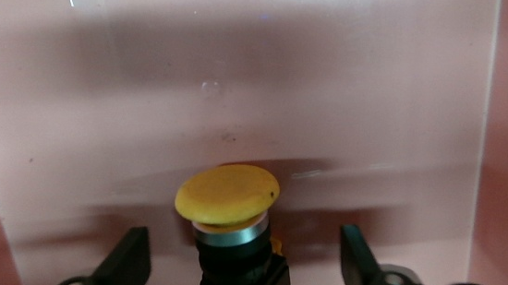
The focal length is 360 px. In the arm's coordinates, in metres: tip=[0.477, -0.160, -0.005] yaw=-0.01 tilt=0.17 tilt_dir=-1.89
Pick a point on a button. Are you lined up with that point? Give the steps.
Button: pixel (235, 255)
Spot straight below the gripper: (245, 238)
Offset right in the image ~ 0.000 m
Offset up in the image ~ 0.014 m, after correcting for the viewing angle (in raw pixels, the point is below the landing spot)
Image right, in the arm's axes = (cos(yaw), sin(yaw)) = (cos(-0.01), sin(-0.01)) = (1.000, -0.010)
Image up, in the arm's axes = (-sin(yaw), cos(yaw)) = (0.010, 1.000)
Move = offset right * image right + offset up * image up = 0.000 * (1.000, -0.010) + 0.014 * (0.010, 1.000) = (0.000, 0.014) m
Target = tip + move = (0.477, -0.160) + (0.000, 0.014) = (0.477, -0.146) m
Distance to move = sqrt(0.000**2 + 0.014**2) = 0.014 m
Lined up (within 0.02 m)? 0.014 < 0.02, so yes
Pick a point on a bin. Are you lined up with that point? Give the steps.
Bin: pixel (387, 69)
Spot straight below the gripper: (245, 238)
Offset right in the image ~ 0.059 m
Offset up in the image ~ 0.078 m
Image right, in the arm's axes = (cos(yaw), sin(yaw)) = (cos(-0.01), sin(-0.01)) = (1.000, -0.010)
Image up, in the arm's axes = (-sin(yaw), cos(yaw)) = (0.010, 1.000)
Move = offset right * image right + offset up * image up = 0.059 * (1.000, -0.010) + 0.078 * (0.010, 1.000) = (0.060, 0.077) m
Target = tip + move = (0.477, -0.160) + (0.060, 0.077) = (0.537, -0.083) m
Distance to move = sqrt(0.060**2 + 0.077**2) = 0.098 m
Lined up (within 0.02 m)? 0.098 >= 0.02, so no
